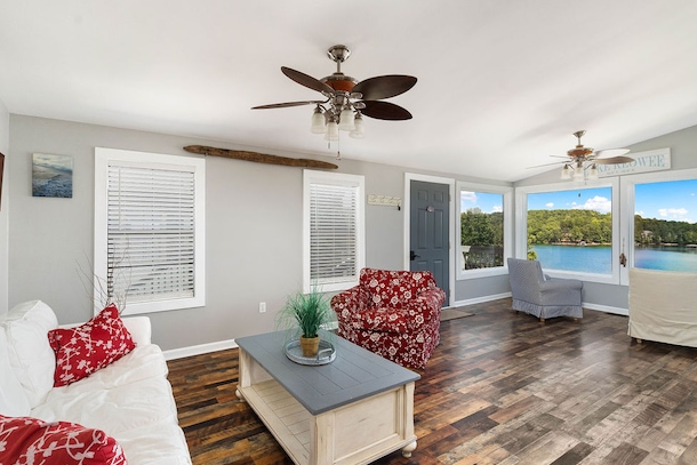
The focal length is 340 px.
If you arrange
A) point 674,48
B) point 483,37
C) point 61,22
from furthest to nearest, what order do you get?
1. point 674,48
2. point 483,37
3. point 61,22

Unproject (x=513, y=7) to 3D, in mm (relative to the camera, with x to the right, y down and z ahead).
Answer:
(1031, -1404, 2124)

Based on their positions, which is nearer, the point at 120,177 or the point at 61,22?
the point at 61,22

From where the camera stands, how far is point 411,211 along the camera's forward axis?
5305 millimetres

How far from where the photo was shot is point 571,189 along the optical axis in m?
5.96

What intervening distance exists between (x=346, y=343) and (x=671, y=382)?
9.50 feet

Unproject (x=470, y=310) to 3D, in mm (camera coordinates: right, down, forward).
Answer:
(2005, 1279, 5594)

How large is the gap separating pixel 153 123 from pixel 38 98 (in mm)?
803

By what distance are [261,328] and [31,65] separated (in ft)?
9.90

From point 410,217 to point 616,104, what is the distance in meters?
2.79

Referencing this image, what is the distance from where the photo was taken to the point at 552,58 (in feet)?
8.96

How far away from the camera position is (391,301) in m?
3.83

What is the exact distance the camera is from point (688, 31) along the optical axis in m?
2.61

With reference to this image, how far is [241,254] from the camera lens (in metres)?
3.90

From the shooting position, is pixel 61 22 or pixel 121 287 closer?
pixel 61 22

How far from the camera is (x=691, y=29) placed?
8.48ft

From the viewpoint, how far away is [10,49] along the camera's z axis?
7.02 feet

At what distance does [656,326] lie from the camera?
151 inches

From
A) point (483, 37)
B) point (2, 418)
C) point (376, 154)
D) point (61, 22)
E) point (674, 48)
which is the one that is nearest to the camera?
point (2, 418)

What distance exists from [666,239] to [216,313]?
20.7ft

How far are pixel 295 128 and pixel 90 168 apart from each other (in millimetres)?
1924

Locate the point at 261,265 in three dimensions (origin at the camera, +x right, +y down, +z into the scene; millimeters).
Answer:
(-1019, 388, 4021)
